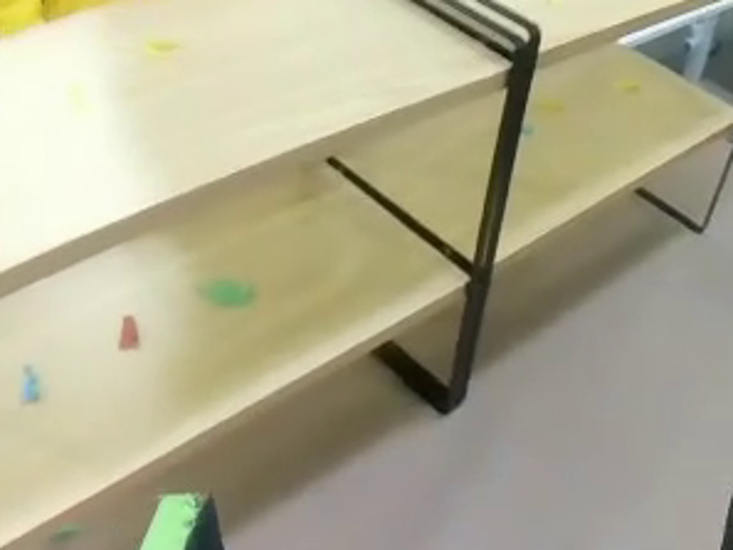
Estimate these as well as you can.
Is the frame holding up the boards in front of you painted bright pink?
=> No, the frame is black or very dark.
checking depth order, the spot at pixel (262, 205) or the spot at pixel (650, 344) nearer the camera? Answer in a sentence.
=> For the spot at pixel (262, 205) versus the spot at pixel (650, 344), closer to the camera is the spot at pixel (262, 205).
How far into the scene is the shelves at (181, 87), counting from the camera (metres)? No need to be exact. Answer in a sentence.
=> The shelves at (181, 87) appear at a camera distance of 0.47 meters.
Work out how far the spot at pixel (408, 548) is from the shelves at (181, 87). I need it in metres. No need to be exact. Answer in a sentence.
=> The vector from the spot at pixel (408, 548) to the shelves at (181, 87) has a length of 0.38 meters.
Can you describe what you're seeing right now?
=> I see a light wooden two-level shelf unit with a dark metal frame, with small colourful pieces scattered on it, standing over a pale floor.
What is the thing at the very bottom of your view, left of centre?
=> A light green and black object, probably a gripper finger
